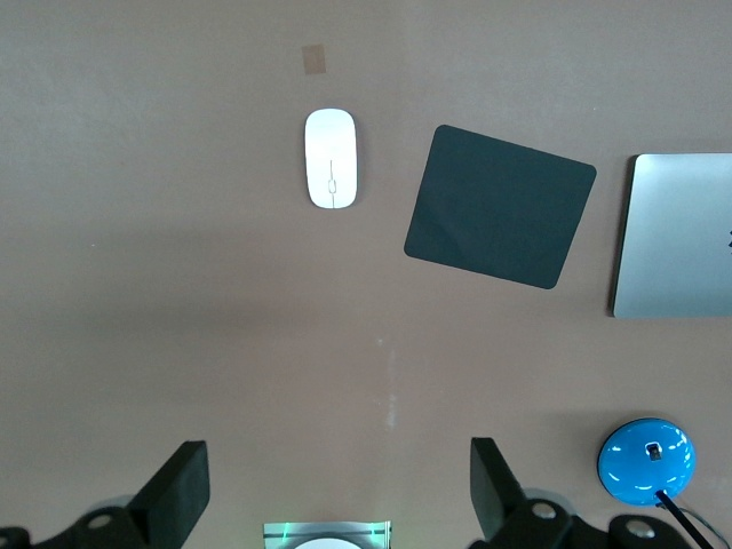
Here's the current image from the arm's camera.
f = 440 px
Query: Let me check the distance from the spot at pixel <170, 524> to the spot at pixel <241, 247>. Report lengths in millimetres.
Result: 455
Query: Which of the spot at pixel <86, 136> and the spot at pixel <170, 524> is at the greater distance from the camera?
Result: spot at pixel <86, 136>
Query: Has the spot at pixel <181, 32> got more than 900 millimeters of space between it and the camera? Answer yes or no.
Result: no
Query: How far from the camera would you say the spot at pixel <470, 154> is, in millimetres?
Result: 530
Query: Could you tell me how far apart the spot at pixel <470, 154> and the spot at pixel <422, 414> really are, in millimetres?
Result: 356
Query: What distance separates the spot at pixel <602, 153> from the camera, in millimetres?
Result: 535
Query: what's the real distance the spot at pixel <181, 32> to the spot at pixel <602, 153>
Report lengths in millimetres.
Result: 507
